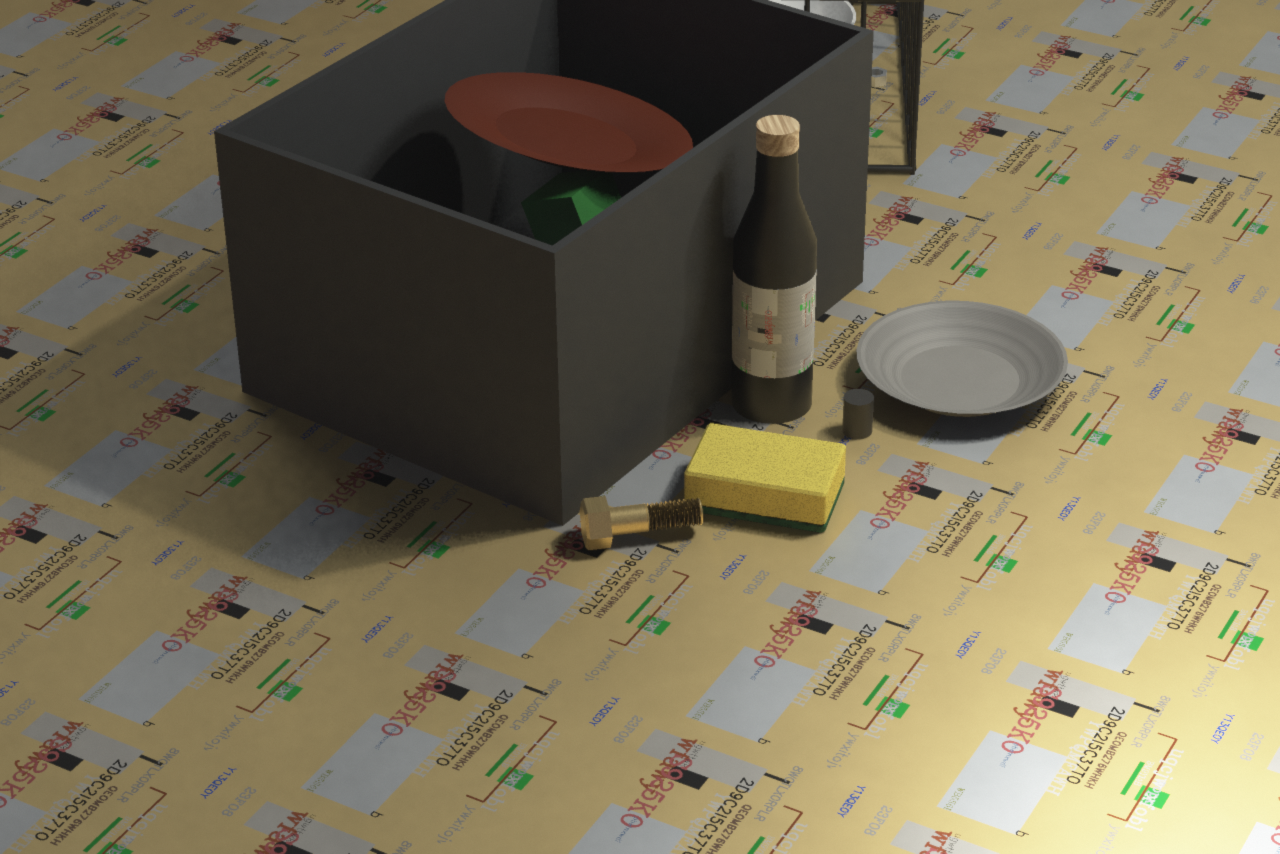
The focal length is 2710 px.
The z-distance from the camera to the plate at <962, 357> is 2.1 meters.
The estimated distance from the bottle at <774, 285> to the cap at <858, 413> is 0.1 meters.
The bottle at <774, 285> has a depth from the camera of 1.9 meters.
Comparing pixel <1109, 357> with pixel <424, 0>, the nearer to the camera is pixel <1109, 357>.
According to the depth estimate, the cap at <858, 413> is 2.0 meters from the camera.
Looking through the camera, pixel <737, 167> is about 1.9 meters away.
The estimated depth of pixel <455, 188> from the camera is 2.2 meters.
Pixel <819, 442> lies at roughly 1.9 meters from the camera.
